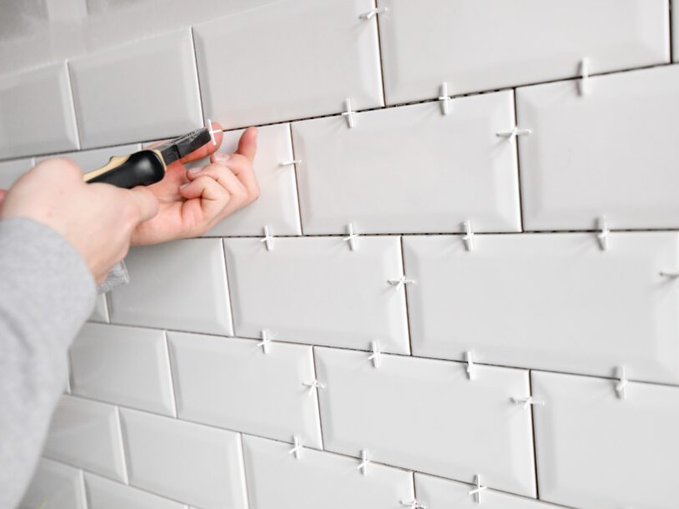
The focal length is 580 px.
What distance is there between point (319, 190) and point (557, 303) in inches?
11.1

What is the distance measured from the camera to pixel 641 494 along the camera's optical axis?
54 cm

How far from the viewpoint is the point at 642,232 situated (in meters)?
0.51

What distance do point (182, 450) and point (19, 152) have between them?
53 centimetres

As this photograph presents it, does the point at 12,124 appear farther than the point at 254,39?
Yes

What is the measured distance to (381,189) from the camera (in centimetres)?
62

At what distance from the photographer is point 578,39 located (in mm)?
504

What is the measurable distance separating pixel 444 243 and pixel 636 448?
258 millimetres

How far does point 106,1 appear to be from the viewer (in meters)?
0.78

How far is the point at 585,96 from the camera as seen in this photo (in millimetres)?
509

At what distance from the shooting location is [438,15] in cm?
56

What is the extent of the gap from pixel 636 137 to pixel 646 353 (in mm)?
190

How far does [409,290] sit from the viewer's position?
0.63 m

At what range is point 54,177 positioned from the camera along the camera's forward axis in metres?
0.49

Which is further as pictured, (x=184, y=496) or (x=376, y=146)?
(x=184, y=496)

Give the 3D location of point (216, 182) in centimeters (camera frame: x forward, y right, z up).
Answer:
(66, -14, 8)

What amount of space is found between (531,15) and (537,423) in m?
0.39

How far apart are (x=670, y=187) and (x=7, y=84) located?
0.93 meters

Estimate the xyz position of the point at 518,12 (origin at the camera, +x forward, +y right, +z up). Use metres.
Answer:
(0.52, 0.16, 0.22)

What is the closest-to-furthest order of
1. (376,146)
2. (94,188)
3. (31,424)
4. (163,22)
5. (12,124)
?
1. (31,424)
2. (94,188)
3. (376,146)
4. (163,22)
5. (12,124)

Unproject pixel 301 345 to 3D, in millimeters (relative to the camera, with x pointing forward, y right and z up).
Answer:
(715, -48, -112)

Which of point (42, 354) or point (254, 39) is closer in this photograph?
point (42, 354)

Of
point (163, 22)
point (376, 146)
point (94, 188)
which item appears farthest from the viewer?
point (163, 22)
